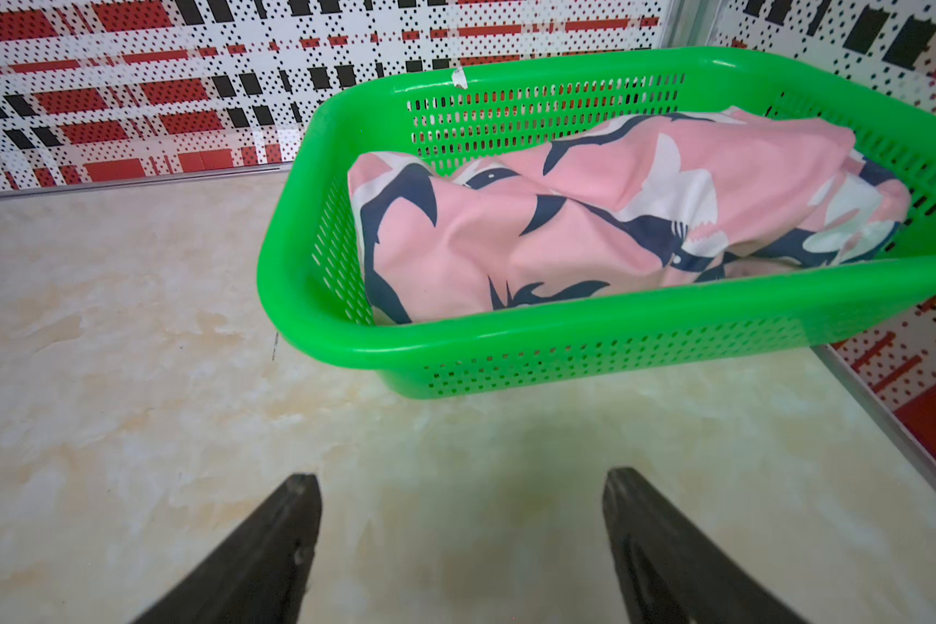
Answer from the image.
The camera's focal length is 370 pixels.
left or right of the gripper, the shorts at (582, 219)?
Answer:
right
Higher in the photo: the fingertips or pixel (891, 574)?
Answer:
the fingertips
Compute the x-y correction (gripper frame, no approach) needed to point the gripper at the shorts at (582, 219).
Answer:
right by 66 millimetres and up by 33 millimetres
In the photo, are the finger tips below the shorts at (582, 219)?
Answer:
yes
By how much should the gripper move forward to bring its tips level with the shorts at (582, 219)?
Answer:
129 millimetres
